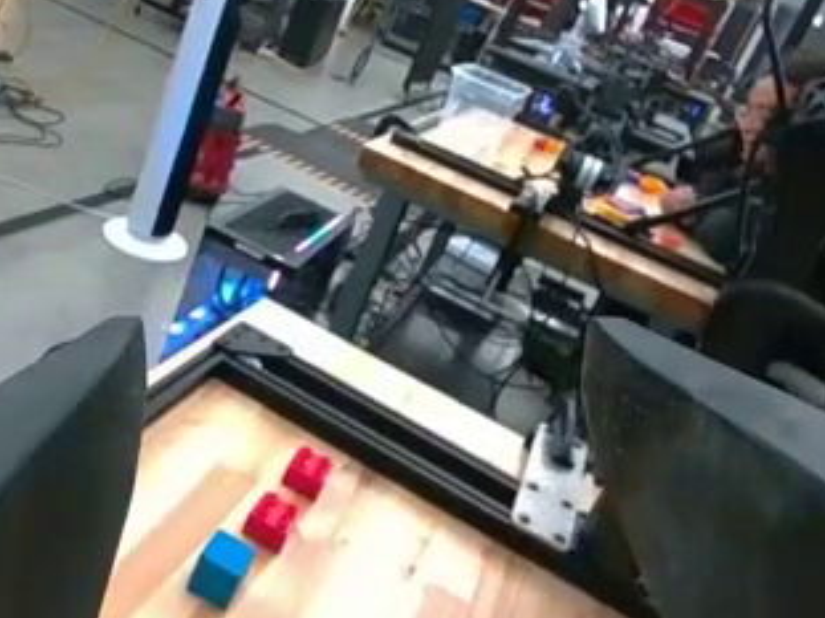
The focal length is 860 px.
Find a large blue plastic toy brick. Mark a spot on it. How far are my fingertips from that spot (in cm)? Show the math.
Where the fingertips would meet: at (374, 362), depth ~ 11.0 cm
Large blue plastic toy brick: at (226, 558), depth ~ 54.5 cm
Forward = object depth - fingertip depth = 54.5 - 11.0 = 43.5 cm
Right of the fingertips ~ -5.3 cm
Down from the fingertips ~ 20.1 cm
Straight-line distance = sqrt(forward**2 + right**2 + down**2) = sqrt(43.5**2 + (-5.3)**2 + 20.1**2) = 48.2 cm
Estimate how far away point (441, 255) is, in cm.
296.8
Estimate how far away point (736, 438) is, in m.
0.075
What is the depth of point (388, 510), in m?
0.699
